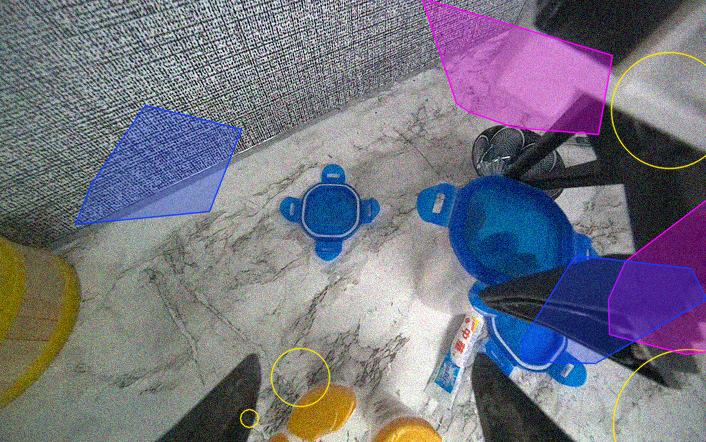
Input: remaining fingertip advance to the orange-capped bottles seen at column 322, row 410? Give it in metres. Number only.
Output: 0.021
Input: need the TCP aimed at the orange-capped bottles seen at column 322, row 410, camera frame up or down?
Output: down
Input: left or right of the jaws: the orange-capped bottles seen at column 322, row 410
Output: left
